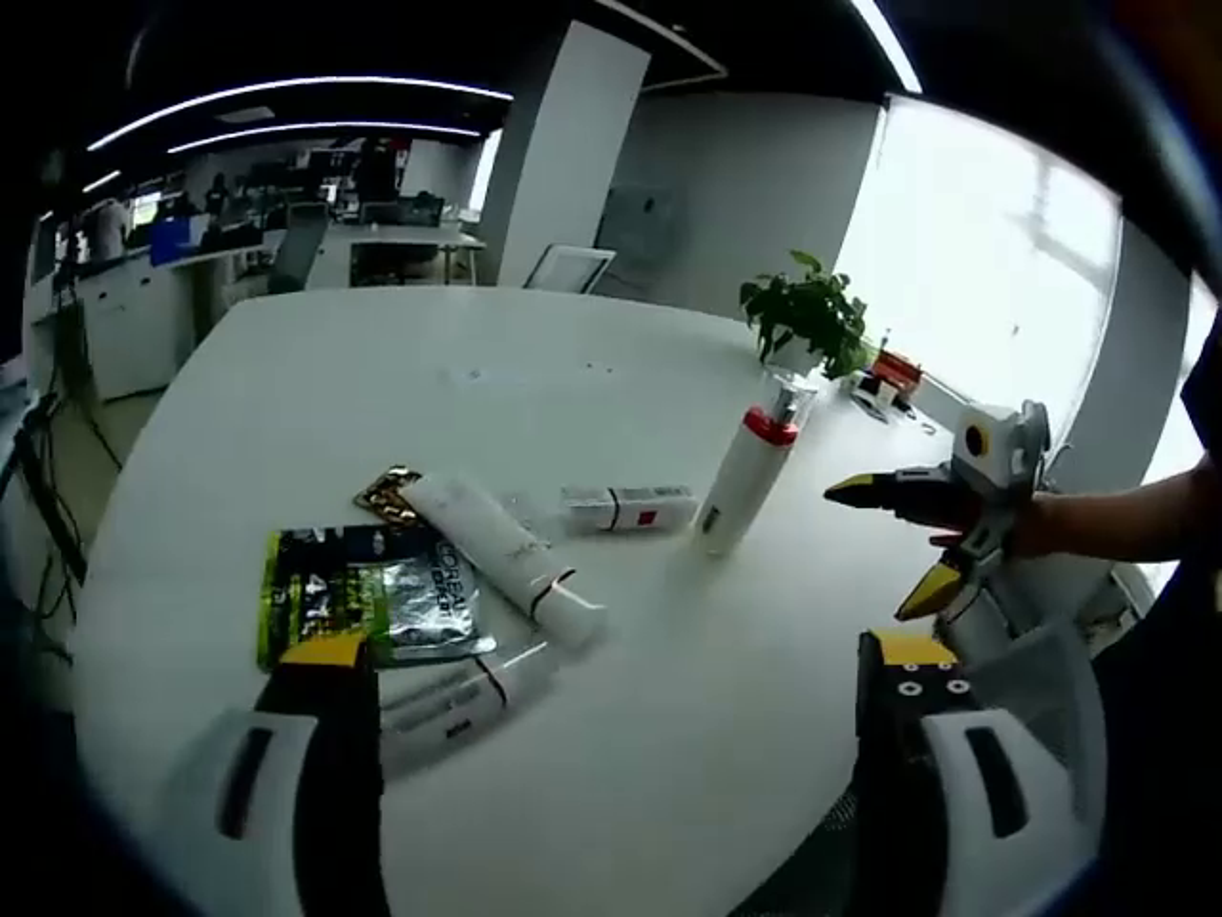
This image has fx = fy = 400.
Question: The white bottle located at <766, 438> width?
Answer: To fit around the white bottle located at <766, 438>, the fingers should spread 44 millimetres.

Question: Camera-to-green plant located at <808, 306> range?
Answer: The green plant located at <808, 306> appears at a camera distance of 893 millimetres.

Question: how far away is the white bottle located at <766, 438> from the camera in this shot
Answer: The depth of the white bottle located at <766, 438> is 287 millimetres.

